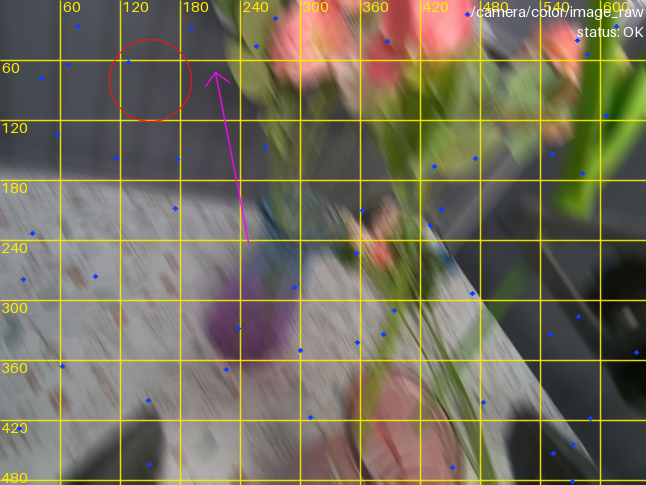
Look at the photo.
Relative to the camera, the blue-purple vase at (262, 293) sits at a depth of 15.6 inches.
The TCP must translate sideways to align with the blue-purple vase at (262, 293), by 3.1 inches left.
